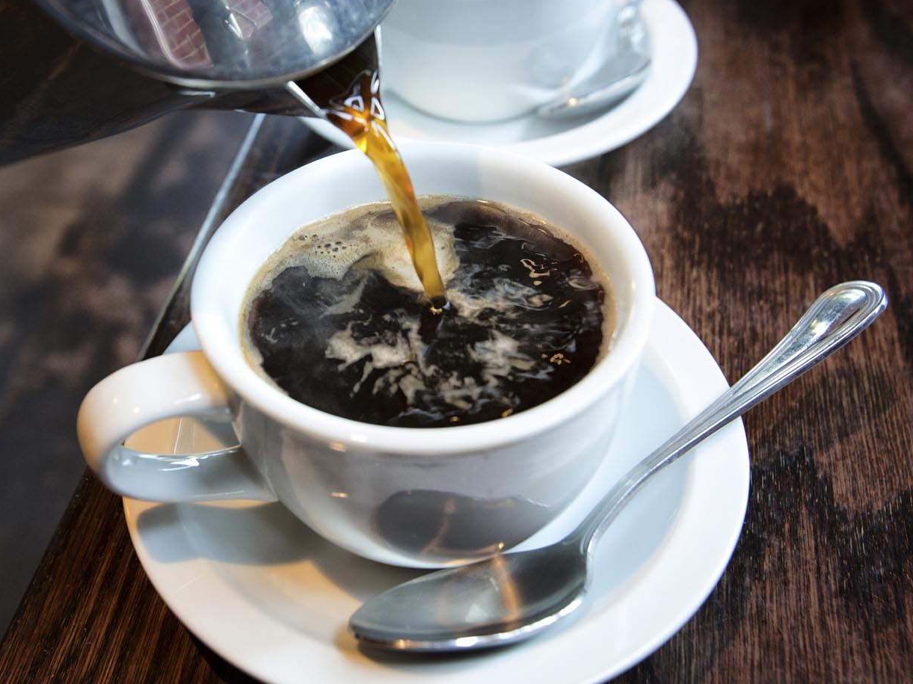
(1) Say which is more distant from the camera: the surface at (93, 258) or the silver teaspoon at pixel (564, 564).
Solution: surface at (93, 258)
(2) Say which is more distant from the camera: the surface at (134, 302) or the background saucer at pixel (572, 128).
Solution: surface at (134, 302)
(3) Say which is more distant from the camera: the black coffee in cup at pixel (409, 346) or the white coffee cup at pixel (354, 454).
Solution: black coffee in cup
